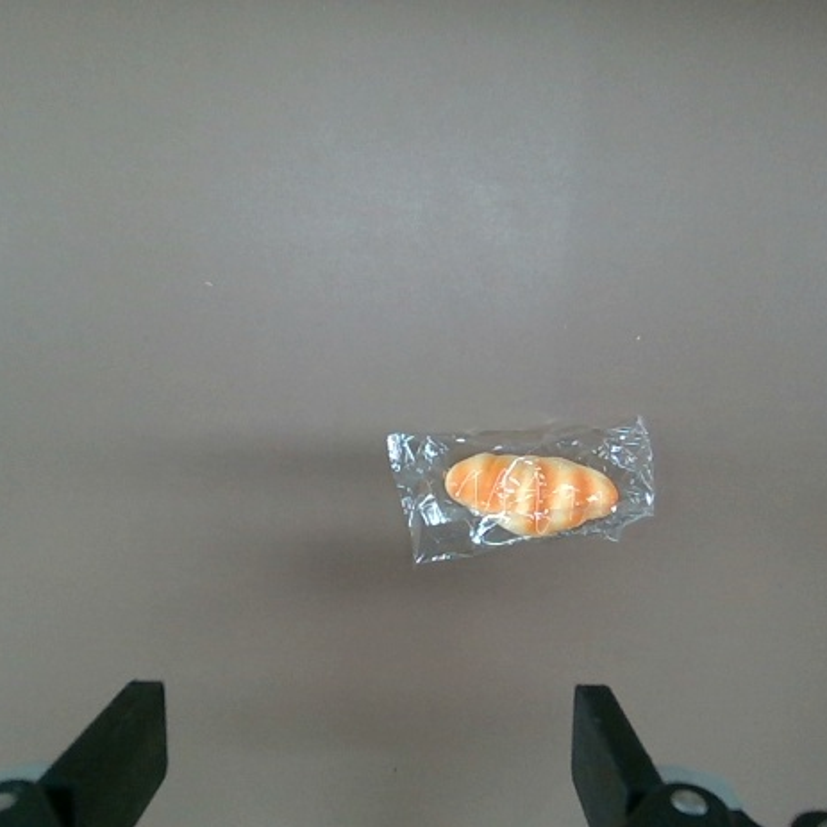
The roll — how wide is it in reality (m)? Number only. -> 0.062
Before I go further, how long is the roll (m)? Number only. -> 0.133
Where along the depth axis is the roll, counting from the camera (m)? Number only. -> 0.520
